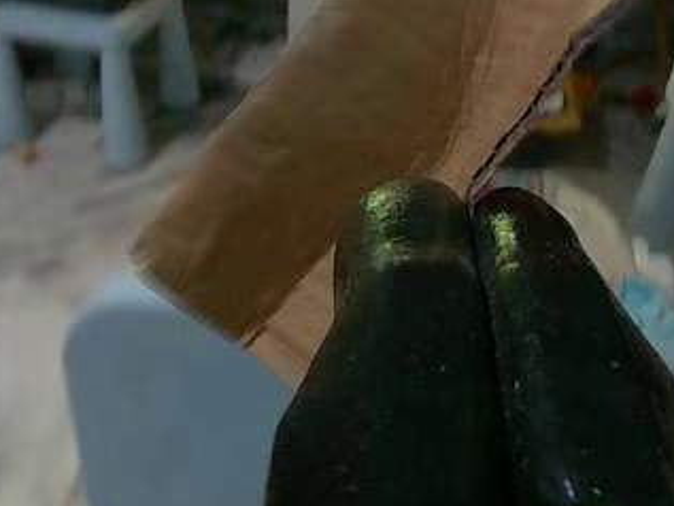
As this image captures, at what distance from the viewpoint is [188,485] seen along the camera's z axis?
1.398 ft

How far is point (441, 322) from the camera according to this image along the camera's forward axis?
0.225ft

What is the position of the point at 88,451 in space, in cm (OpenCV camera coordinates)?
(-11.6, 9.1, 42.6)

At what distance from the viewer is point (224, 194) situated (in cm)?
14.8

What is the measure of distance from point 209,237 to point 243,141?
1.8 cm

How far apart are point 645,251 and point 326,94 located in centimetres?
86.1

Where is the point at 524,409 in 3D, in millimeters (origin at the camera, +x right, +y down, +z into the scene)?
(13, 11, 63)

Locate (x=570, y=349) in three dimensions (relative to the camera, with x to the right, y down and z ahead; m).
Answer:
(0.017, 0.007, 0.065)

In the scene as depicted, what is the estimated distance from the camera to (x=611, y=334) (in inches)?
2.64

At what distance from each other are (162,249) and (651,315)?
785 mm

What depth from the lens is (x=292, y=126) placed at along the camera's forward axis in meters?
0.150

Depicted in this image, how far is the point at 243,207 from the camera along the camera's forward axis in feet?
0.483

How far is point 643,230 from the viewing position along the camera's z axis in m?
1.087

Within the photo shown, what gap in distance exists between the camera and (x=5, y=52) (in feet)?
4.807

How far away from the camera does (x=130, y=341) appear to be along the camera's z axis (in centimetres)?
39.4
